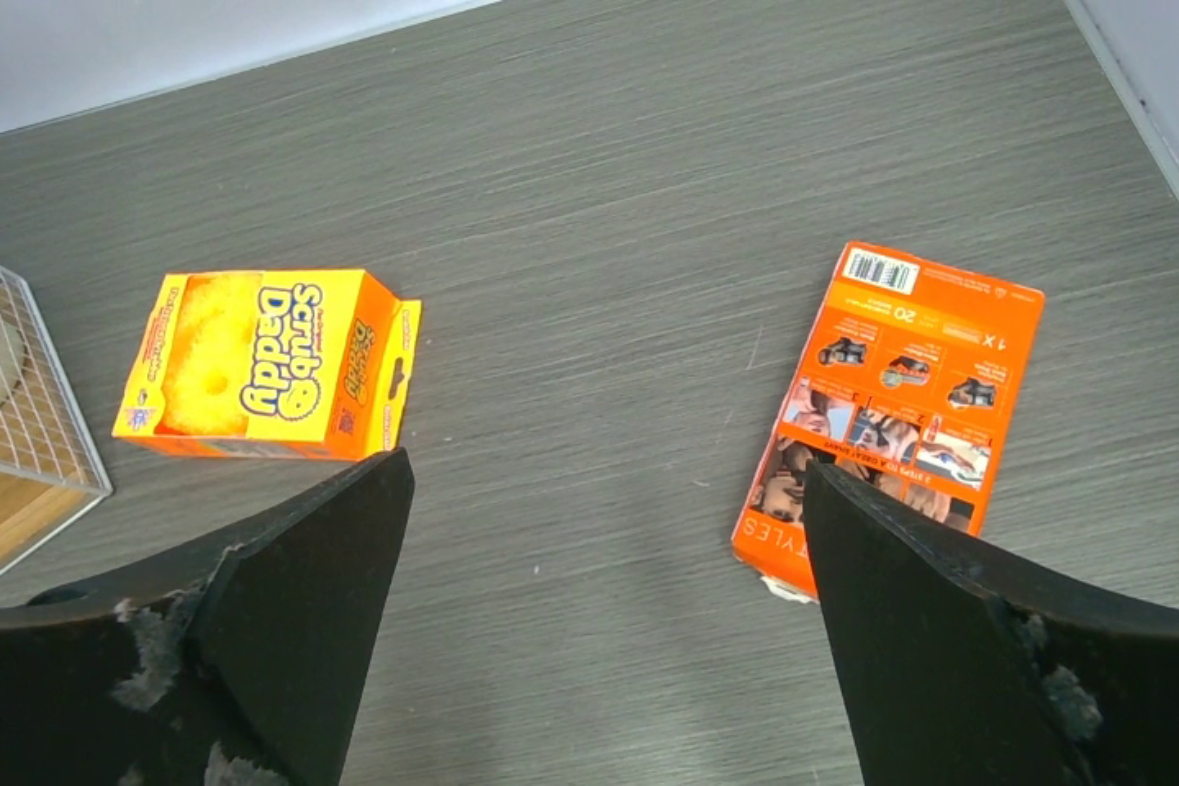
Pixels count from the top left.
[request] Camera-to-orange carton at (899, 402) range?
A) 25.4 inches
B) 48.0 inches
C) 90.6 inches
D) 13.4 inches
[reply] D
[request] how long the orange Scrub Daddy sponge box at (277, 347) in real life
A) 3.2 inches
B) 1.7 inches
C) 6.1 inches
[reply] C
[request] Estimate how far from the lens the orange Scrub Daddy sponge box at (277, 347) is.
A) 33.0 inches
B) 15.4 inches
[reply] B
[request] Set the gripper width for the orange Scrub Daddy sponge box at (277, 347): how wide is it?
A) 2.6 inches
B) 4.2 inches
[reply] B
